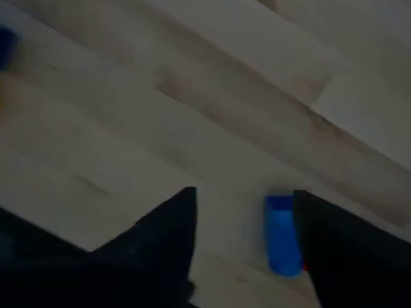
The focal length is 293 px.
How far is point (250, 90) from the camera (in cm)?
22.2
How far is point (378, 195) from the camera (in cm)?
23.7
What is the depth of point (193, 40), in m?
0.215
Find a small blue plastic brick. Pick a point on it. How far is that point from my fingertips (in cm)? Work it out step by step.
Where the fingertips would meet: pixel (249, 197), depth ≈ 10.9 cm
Small blue plastic brick: pixel (283, 235), depth ≈ 21.1 cm
Ahead = object depth - fingertip depth = 21.1 - 10.9 = 10.2 cm
Right of the fingertips ≈ 3.5 cm
Down from the fingertips ≈ 4.5 cm
Distance = sqrt(ahead^2 + right^2 + down^2) = sqrt(10.2^2 + 3.5^2 + 4.5^2) = 11.7 cm
